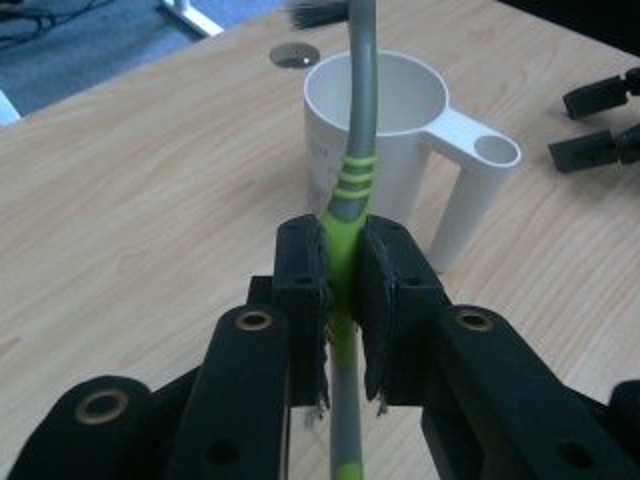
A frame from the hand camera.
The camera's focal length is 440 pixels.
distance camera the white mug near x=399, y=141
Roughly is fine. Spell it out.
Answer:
Two hundred thirteen millimetres.
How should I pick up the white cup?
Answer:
Open the gripper, then close it on the handle that sticks out to the right.
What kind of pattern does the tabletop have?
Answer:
It has a light wood grain with fine streaks.
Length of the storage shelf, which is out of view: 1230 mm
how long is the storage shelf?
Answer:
1230 mm
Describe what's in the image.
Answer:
A black two-finger gripper holds a green and grey toothbrush over a light wood table, with a white cup behind it and another black gripper's tips at the right.
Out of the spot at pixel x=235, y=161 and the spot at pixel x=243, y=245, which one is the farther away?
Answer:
The spot at pixel x=235, y=161.
